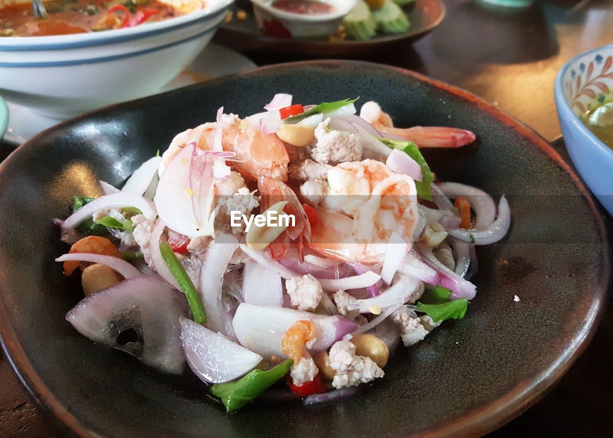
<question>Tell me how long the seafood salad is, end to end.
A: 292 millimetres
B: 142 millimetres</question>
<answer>B</answer>
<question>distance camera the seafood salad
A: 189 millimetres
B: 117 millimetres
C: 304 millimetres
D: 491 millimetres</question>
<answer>A</answer>
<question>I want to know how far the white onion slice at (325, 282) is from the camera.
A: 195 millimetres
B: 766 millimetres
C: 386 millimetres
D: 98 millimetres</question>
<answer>A</answer>
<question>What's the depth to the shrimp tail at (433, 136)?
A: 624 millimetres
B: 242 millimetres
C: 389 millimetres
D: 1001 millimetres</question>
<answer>B</answer>
